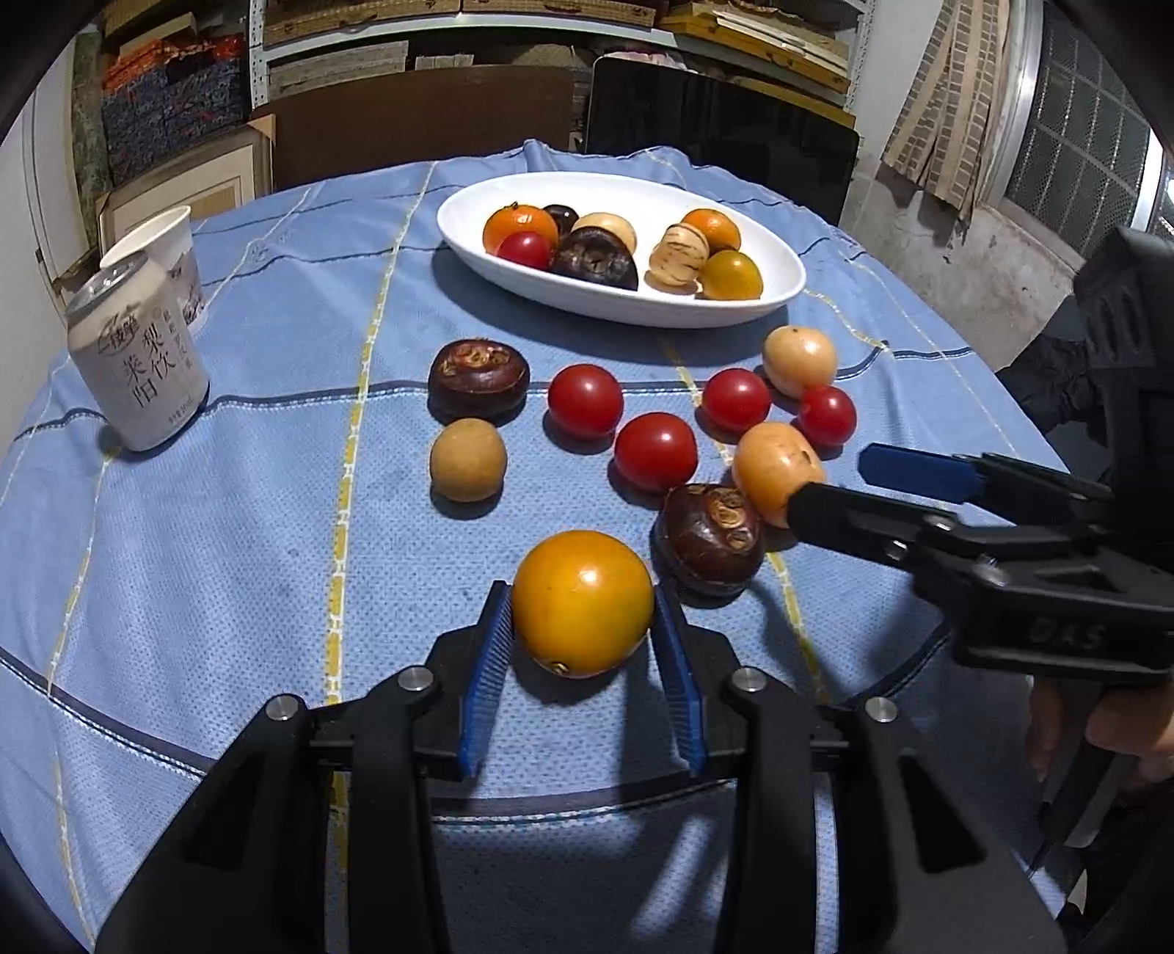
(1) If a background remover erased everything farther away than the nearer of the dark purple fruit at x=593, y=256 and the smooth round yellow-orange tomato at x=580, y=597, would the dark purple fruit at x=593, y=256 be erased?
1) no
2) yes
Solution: 2
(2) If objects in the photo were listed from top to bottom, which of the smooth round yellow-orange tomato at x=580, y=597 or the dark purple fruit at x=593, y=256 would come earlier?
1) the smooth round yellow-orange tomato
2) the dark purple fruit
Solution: 2
